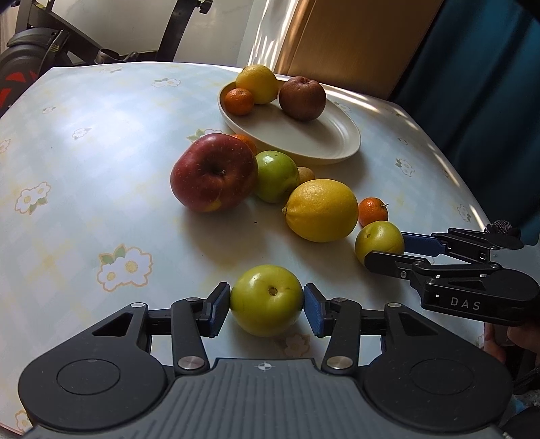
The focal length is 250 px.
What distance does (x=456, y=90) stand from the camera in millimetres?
437

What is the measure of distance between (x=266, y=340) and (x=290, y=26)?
592 millimetres

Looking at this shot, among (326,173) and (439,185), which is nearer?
(326,173)

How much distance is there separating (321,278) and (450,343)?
153mm

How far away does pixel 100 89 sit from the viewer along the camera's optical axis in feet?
0.932

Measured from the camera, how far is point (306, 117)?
319 mm

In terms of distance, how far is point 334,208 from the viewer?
19.3 centimetres

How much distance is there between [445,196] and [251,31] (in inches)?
34.30

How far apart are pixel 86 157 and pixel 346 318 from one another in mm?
275

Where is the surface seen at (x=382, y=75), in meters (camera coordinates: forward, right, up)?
(0.513, 0.300, 0.395)

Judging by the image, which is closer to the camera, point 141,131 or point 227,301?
point 227,301

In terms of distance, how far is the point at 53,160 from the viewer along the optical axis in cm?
19.5

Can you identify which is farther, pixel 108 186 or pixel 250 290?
pixel 108 186

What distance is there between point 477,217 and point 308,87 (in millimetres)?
400

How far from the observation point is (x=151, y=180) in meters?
0.217

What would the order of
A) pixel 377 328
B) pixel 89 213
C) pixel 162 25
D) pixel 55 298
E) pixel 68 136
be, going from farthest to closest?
pixel 162 25, pixel 68 136, pixel 89 213, pixel 55 298, pixel 377 328

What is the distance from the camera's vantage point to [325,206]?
192mm

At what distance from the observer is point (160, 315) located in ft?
0.297

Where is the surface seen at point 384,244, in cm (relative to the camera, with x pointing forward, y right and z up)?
(19.6, 9.9, -1.3)

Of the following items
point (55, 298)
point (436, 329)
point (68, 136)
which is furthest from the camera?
point (68, 136)

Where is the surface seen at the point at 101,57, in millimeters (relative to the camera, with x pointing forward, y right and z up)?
(417, -410, 426)

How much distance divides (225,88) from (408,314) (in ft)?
1.071

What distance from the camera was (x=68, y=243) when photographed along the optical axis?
160 mm
